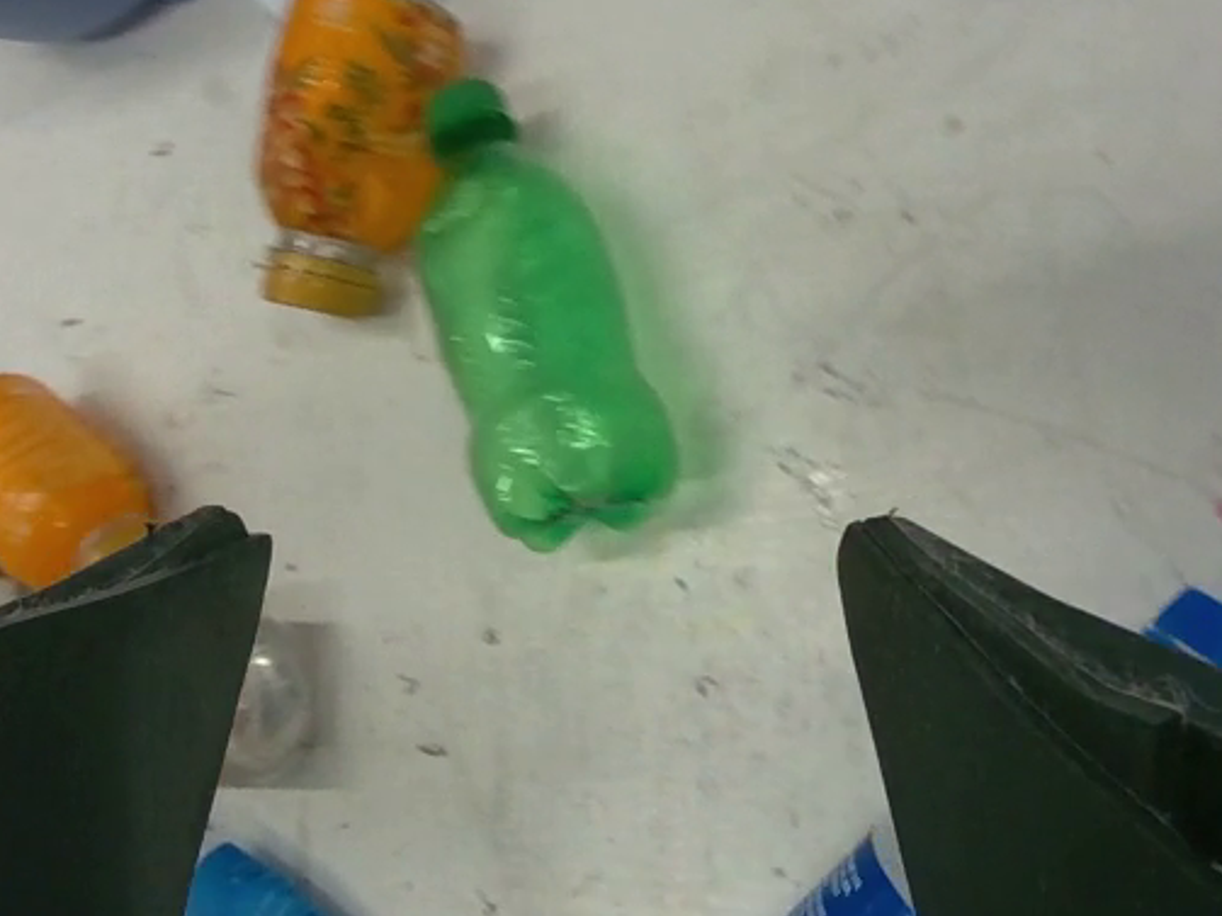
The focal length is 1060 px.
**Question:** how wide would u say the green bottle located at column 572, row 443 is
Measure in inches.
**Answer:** 2.3 in

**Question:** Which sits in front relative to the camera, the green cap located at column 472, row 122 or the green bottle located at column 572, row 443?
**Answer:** the green bottle

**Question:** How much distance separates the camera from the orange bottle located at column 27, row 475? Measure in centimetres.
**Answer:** 40.5 cm

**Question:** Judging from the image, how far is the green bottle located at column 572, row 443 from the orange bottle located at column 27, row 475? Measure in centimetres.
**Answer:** 23.6 cm

